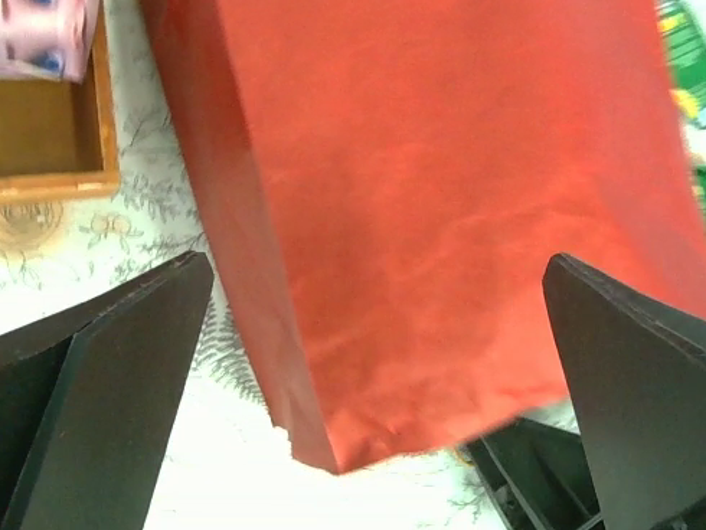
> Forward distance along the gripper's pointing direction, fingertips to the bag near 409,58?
10.9 cm
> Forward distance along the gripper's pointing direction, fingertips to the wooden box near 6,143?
11.2 cm
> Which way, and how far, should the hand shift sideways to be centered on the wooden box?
18.3 cm to the left
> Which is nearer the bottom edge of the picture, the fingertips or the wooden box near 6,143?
the fingertips
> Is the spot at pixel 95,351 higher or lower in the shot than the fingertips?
lower
